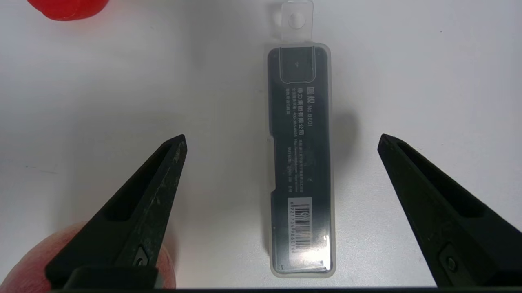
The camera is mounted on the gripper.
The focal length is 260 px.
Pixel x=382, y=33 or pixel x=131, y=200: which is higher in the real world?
Pixel x=131, y=200 is higher.
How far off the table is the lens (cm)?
The camera is at 16.3 centimetres.
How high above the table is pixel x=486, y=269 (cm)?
Its height is 9.8 centimetres.
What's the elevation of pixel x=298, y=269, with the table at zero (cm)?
It's 1.6 centimetres up.
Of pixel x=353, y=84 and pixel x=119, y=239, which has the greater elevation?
Pixel x=119, y=239 is higher.
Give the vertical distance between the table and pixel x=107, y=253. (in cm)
Its height is 10.2 centimetres.
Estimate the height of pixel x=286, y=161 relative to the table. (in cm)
Its height is 1.5 centimetres.
